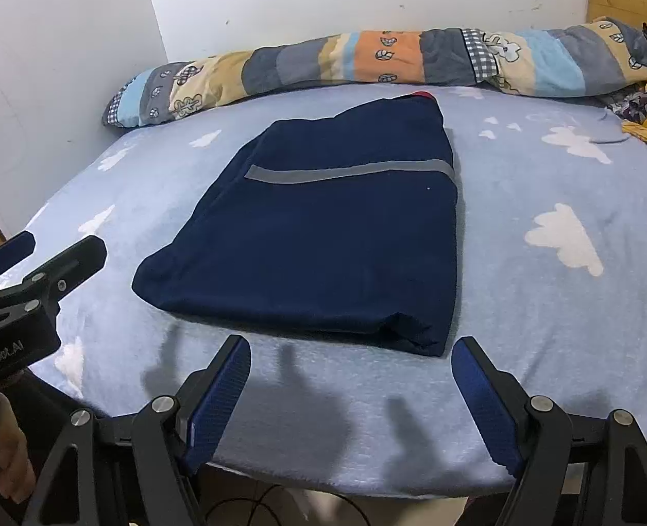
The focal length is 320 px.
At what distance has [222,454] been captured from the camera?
0.653ft

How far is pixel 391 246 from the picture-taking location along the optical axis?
0.846 feet

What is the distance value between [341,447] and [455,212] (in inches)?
8.91

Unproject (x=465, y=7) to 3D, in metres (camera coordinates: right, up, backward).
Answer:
(0.513, 0.960, -0.807)

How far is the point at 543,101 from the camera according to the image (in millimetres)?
513

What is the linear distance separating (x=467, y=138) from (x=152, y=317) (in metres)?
0.497

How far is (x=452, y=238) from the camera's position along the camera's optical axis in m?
0.260

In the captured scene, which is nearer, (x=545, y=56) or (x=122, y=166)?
(x=545, y=56)

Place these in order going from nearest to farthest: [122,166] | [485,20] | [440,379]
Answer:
1. [440,379]
2. [122,166]
3. [485,20]

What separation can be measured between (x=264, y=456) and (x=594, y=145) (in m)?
0.636

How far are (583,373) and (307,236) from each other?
0.875 feet

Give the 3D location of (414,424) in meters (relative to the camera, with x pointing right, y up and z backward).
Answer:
(0.060, -0.111, -0.190)

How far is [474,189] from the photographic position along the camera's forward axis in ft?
1.129

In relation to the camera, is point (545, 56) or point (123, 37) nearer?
point (545, 56)

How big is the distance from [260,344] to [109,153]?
3.108 feet

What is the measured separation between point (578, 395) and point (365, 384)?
6.65 inches

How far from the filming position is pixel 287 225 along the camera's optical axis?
0.964ft

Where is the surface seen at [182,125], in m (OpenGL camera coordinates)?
(-0.399, 0.374, -0.759)

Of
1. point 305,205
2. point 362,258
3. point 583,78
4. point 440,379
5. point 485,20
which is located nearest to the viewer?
point 440,379

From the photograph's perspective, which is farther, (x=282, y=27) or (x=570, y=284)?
(x=282, y=27)

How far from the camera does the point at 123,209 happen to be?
499mm

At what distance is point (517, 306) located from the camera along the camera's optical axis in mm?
231

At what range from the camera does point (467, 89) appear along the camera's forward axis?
1.922 ft
